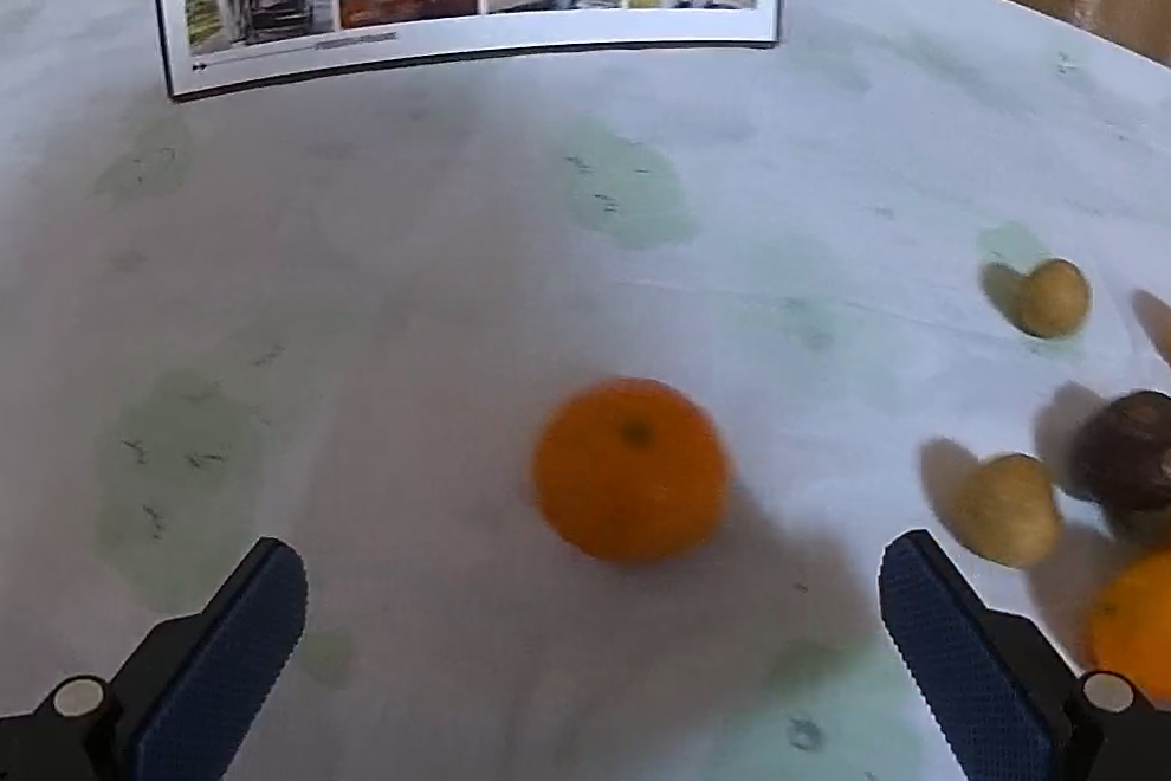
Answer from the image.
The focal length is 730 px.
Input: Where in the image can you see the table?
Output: (424, 263)
